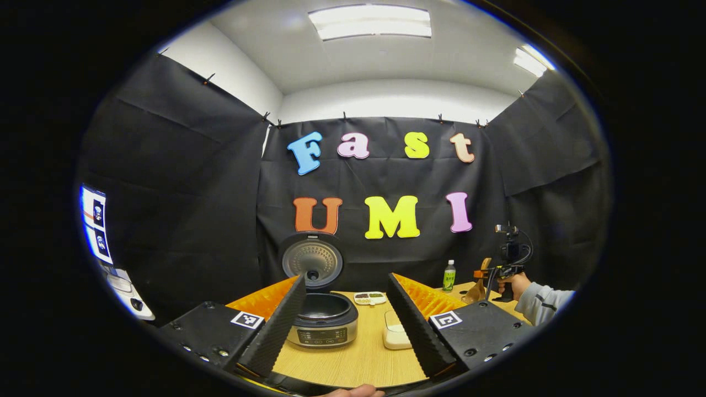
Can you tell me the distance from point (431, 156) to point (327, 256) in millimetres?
987

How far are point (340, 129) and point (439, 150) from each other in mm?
747

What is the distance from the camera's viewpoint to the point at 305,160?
116.8 cm

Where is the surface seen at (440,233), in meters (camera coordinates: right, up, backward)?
(0.535, -0.227, -0.940)

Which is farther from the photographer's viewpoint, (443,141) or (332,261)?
(443,141)

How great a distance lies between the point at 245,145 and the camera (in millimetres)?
1000

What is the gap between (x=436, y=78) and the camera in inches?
59.60

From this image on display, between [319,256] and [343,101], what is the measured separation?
1829 mm

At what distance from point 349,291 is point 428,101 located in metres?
1.927

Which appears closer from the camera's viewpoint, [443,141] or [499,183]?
[499,183]

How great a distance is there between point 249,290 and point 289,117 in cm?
192.9

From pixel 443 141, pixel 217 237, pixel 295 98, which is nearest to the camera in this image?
pixel 217 237

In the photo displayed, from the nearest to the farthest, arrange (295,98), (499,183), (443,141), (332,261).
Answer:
(332,261), (499,183), (443,141), (295,98)

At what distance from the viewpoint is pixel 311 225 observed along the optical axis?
1.049 meters

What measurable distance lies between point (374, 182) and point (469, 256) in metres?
0.814

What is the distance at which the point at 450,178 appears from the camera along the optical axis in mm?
1015

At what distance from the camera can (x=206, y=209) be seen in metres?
0.718

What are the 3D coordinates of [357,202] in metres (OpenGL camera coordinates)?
(0.042, -0.014, -1.074)

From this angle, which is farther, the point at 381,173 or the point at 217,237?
the point at 381,173

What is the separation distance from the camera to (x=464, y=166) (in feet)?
3.306

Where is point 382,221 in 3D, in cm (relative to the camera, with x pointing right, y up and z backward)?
(18.9, -14.5, -103.2)

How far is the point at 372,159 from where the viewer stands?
114.0cm

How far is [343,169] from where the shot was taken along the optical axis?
3.731ft
